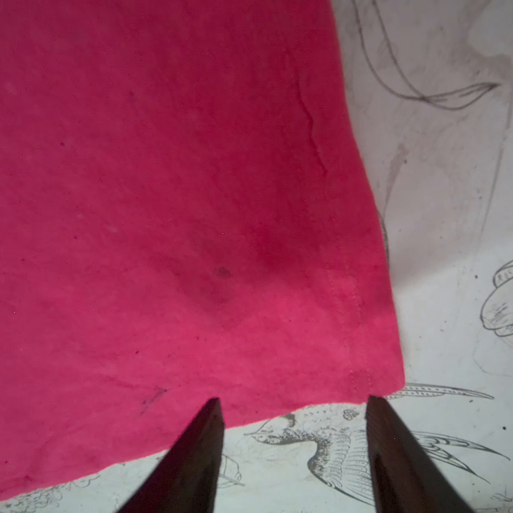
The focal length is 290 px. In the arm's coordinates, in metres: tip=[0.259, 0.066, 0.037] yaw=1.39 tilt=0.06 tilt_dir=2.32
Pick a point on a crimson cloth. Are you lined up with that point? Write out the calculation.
Crimson cloth: at (140, 250)
Spot straight below the gripper: (297, 347)
Error right in the picture ≈ -0.056 m
Error up in the picture ≈ 0.044 m
Picture right, in the arm's axes = (cos(yaw), sin(yaw)) = (cos(1.39), sin(1.39)) = (0.180, 0.984)
Picture up, in the arm's axes = (-sin(yaw), cos(yaw)) = (-0.984, 0.180)
Move = error right * picture right + error up * picture up = -0.056 * (0.180, 0.984) + 0.044 * (-0.984, 0.180) = (-0.053, -0.047) m
Target = tip + move = (0.259, 0.066) + (-0.053, -0.047) = (0.206, 0.019) m
Distance to move = sqrt((-0.053)^2 + (-0.047)^2) = 0.071 m
Lined up (within 0.02 m)? 0.071 >= 0.02, so no
